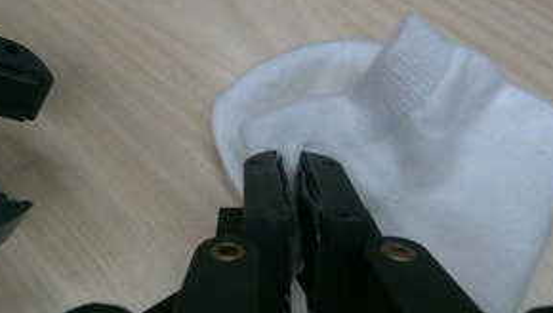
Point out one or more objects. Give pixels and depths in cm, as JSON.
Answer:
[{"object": "small sock", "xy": [441, 151], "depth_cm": 10.9}]

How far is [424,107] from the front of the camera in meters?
0.111

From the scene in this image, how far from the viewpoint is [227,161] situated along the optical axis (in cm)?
12.6

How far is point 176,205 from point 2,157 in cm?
6.1

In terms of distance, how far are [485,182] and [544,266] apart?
40mm

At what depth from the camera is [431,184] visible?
9.7cm

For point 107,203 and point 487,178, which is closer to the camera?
point 487,178

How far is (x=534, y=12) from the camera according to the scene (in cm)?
15.0

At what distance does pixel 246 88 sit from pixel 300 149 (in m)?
0.030

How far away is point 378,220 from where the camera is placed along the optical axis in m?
0.097

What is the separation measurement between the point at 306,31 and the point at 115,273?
0.101m

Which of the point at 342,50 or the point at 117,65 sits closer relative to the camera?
the point at 342,50

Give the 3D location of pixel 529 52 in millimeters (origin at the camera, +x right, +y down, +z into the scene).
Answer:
(85, -35, 145)

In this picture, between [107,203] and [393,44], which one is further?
[107,203]

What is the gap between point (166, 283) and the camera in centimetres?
11.6

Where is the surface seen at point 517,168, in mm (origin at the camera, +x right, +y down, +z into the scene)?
(61, 3, 109)

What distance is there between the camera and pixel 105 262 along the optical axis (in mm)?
118

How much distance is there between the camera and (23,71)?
0.103 metres
